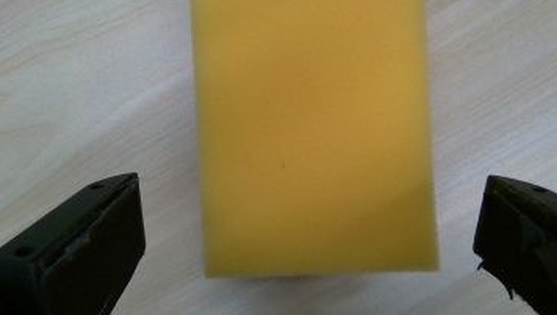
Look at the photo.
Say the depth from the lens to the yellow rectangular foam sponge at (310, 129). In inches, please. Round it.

4 inches

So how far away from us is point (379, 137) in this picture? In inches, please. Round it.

4 inches

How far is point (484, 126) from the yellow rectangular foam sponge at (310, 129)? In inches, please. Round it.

3 inches

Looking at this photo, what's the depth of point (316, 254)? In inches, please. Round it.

4 inches

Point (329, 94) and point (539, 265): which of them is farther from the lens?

point (329, 94)

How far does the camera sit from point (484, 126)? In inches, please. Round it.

5 inches

